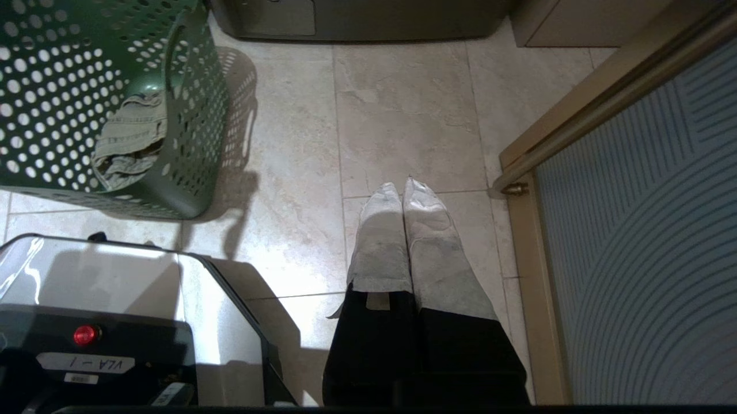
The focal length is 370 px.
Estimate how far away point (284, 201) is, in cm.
80.8
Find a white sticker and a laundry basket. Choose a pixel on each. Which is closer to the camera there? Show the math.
White sticker: at (60, 361), depth ≈ 47.6 cm
Laundry basket: at (90, 52), depth ≈ 69.7 cm
Depths: 47.6 < 69.7
Answer: white sticker
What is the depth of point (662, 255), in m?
0.466
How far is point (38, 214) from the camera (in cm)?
75.0
